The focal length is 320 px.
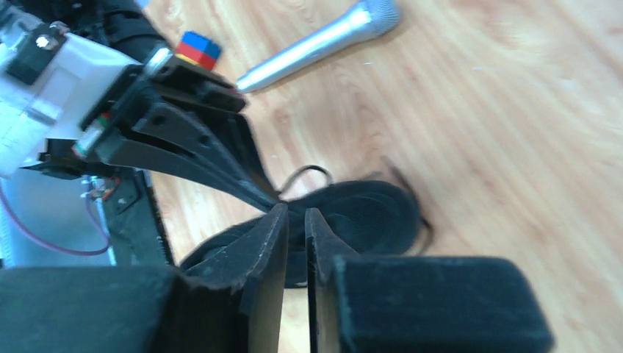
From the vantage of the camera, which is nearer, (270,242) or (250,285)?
(250,285)

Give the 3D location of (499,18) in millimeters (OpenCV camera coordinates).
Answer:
(206, -168, 336)

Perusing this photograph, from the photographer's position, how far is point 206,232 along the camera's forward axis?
484 millimetres

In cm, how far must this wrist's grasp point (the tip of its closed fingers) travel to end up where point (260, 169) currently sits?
10.3

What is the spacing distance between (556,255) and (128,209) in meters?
0.62

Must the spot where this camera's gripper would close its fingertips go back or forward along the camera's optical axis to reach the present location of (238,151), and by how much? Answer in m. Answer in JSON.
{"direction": "forward", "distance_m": 0.082}

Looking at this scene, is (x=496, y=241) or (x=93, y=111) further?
(x=496, y=241)

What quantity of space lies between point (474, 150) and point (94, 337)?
0.36 meters

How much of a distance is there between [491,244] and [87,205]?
2.289 ft

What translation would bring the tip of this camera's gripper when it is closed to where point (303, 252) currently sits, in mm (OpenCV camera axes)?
(1, 58, 160)

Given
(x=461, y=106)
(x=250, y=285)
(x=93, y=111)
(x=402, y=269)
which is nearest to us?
(x=402, y=269)

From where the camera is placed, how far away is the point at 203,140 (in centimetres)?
19.5

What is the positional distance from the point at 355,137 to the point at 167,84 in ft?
0.83

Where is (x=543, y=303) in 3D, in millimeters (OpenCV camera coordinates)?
(217, 119, 288)

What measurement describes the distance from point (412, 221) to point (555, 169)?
5.71 inches

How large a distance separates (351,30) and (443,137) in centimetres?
16.7

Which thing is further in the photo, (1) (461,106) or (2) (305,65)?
(2) (305,65)

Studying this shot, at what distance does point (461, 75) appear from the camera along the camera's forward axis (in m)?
0.35

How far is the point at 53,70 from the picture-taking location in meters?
0.13

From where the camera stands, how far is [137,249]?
54.8 cm

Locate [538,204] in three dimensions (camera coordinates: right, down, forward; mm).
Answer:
(221, 29, 300)

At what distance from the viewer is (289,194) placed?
1.398 ft

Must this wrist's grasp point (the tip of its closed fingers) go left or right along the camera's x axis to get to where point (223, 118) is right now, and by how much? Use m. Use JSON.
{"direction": "left", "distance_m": 0.055}

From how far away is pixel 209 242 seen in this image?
14.16 inches

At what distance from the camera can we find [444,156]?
0.34 metres

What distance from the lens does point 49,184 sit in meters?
0.71

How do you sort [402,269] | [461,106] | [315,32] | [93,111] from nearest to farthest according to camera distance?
[402,269] < [93,111] < [461,106] < [315,32]
